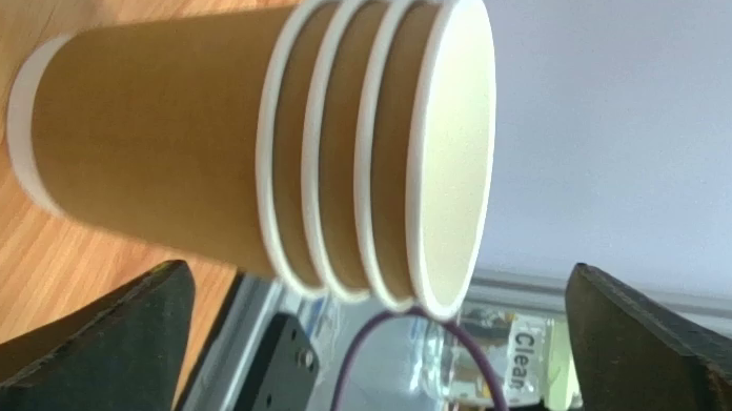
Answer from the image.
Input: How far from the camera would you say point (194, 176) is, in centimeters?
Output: The depth is 17.3 centimeters.
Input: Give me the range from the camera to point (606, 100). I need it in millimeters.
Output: Around 486 millimeters.
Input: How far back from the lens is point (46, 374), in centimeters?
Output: It's 8.7 centimeters away.
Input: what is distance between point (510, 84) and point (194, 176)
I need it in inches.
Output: They're about 14.5 inches apart.
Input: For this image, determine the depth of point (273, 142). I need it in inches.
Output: Approximately 6.3 inches.
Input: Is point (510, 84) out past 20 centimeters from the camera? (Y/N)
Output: Y
